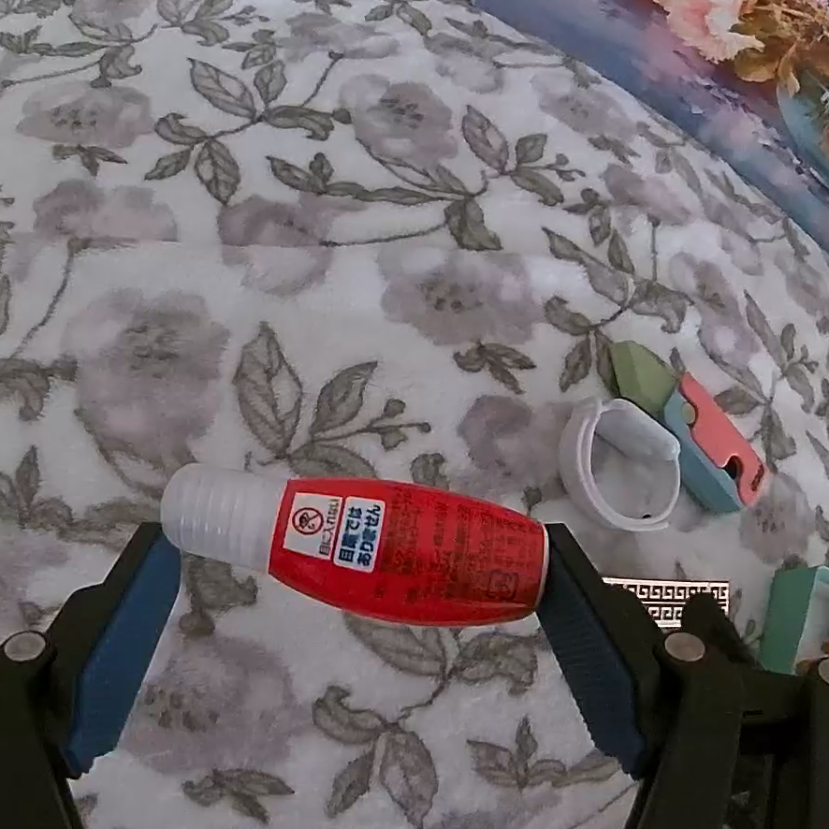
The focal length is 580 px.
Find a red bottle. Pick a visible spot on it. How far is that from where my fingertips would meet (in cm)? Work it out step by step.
Where the fingertips would meet: pixel (347, 531), depth ≈ 13.1 cm
Red bottle: pixel (399, 551), depth ≈ 9.8 cm
Ahead = object depth - fingertip depth = 9.8 - 13.1 = -3.3 cm
Right of the fingertips ≈ 0.9 cm
Down from the fingertips ≈ -0.5 cm
Total distance = sqrt(ahead^2 + right^2 + down^2) = sqrt((-3.3)^2 + 0.9^2 + (-0.5)^2) = 3.5 cm
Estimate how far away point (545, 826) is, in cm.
16.9
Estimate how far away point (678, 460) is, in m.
0.228
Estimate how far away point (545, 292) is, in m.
0.254
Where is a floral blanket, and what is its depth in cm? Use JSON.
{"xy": [69, 206], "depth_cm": 22.8}
